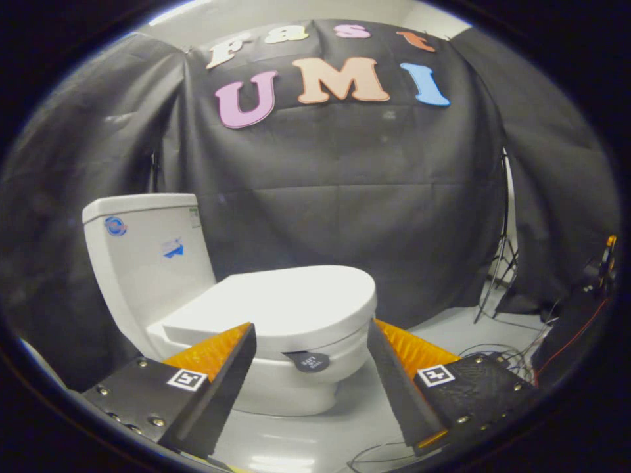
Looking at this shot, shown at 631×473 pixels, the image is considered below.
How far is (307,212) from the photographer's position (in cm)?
78.3

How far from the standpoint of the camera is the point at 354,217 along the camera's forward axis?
75.6 centimetres

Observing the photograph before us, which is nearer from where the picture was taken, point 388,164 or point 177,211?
point 177,211

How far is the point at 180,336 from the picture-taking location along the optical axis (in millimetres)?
253

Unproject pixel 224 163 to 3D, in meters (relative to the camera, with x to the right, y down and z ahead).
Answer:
(-0.391, -0.368, 0.826)

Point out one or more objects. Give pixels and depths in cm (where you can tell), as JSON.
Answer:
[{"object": "red wire", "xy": [572, 343]}, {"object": "pale floor", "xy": [445, 328], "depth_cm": 75.8}, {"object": "white lid", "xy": [288, 299]}, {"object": "white toilet", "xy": [294, 387]}]

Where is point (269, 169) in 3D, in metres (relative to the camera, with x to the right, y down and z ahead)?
(-0.180, -0.303, 0.793)

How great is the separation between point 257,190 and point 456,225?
2.574 ft

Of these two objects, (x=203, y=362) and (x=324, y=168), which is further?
(x=324, y=168)

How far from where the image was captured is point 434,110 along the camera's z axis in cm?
63.4

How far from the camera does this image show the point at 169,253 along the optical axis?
18.50 inches

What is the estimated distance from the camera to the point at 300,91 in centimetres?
69.4

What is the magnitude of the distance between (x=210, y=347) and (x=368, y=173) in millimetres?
752

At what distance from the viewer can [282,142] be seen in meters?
0.77

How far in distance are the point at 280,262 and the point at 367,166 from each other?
533mm

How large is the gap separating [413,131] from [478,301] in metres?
1.01

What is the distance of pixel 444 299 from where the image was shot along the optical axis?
795 mm

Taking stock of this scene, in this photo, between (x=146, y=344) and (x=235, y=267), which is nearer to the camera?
(x=146, y=344)
